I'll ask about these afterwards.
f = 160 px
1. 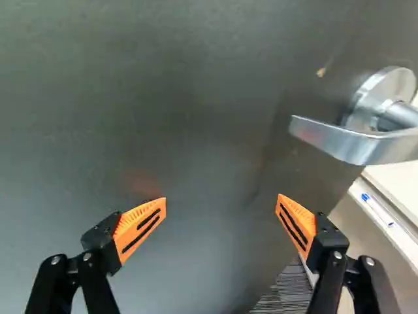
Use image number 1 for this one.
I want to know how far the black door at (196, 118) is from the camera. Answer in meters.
0.125
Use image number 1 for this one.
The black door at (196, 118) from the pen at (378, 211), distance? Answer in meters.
0.672
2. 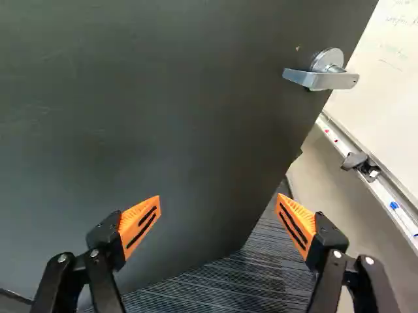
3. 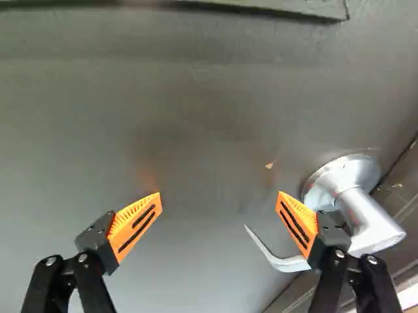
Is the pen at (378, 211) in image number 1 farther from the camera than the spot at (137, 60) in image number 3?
yes
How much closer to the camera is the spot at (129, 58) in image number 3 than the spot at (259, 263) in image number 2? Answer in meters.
0.846
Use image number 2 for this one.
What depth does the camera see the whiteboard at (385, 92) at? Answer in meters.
0.647
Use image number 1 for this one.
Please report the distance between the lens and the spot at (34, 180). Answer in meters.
0.120
